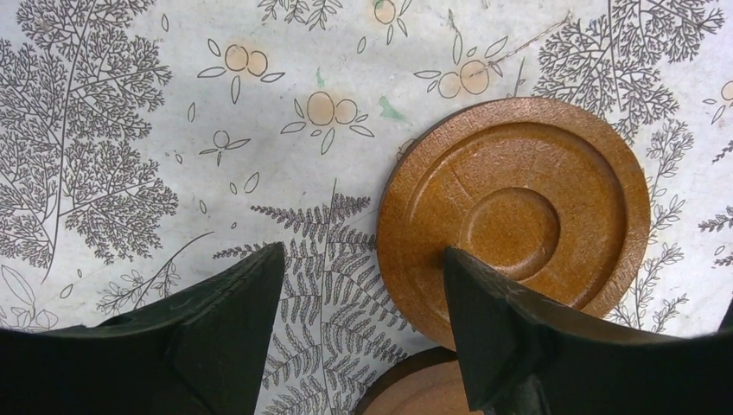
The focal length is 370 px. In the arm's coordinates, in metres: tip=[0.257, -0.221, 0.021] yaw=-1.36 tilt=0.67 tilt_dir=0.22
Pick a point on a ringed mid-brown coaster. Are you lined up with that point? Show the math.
Ringed mid-brown coaster: pixel (518, 185)
Where the gripper would land if it went straight down: (363, 249)
Gap right in the picture ≈ 0.061 m
Gap up in the picture ≈ 0.029 m
Picture right, in the arm's axes = (cos(yaw), sin(yaw)) = (cos(-1.36), sin(-1.36)) = (0.209, -0.978)
Picture up, in the arm's axes = (-sin(yaw), cos(yaw)) = (0.978, 0.209)
Move = gap right × picture right + gap up × picture up = 0.061 × (0.209, -0.978) + 0.029 × (0.978, 0.209) = (0.041, -0.054) m
Goal = tip + move = (0.257, -0.221) + (0.041, -0.054) = (0.298, -0.275) m
Distance to move = √(0.041² + (-0.054)²) = 0.068 m
Lined up (within 0.02 m)? 0.068 ≥ 0.02, so no
